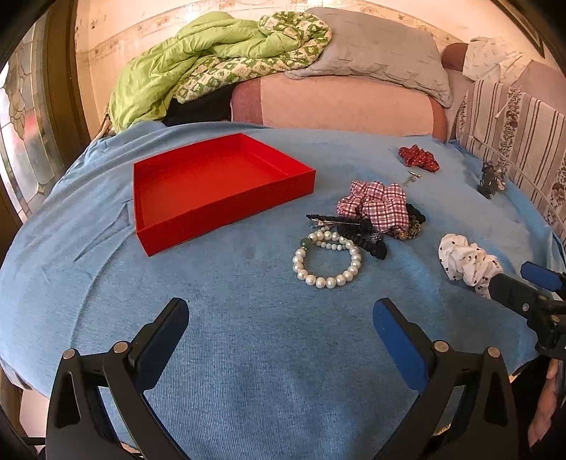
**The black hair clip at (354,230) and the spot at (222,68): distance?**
0.660 m

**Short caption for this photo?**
Hair accessories and box on blue cloth

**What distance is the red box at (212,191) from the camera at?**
0.305 m

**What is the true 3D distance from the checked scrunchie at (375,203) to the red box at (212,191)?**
0.222 m

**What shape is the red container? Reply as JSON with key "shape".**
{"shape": "rectangular"}

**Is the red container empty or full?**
The red container is empty.

